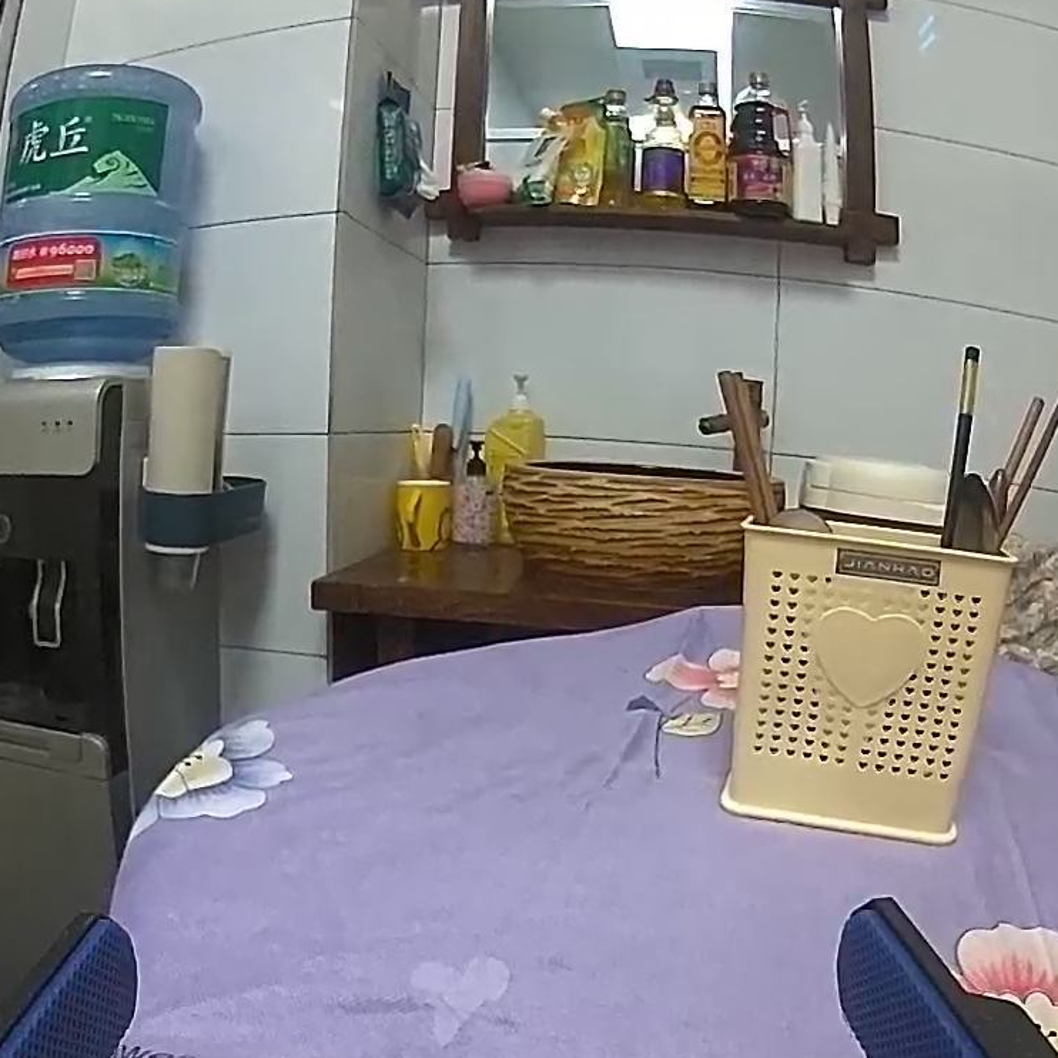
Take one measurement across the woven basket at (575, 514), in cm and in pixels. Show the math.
True size ≈ 13.6 cm
Edges: (620, 578), (627, 465)
Size in pixels = √((627 - 620)² + (578 - 465)²) = 113 px
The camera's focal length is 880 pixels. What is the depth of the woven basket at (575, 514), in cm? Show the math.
Distance = focal length × true size / size in pixels = 880 × 13.6 / 113 = 105.9 cm
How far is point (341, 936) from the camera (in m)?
0.336
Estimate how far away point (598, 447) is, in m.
1.424
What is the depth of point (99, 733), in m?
0.971
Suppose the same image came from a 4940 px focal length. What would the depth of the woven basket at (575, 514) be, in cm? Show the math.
Distance = focal length × true size / size in pixels = 4940 × 13.6 / 113 = 594.5 cm
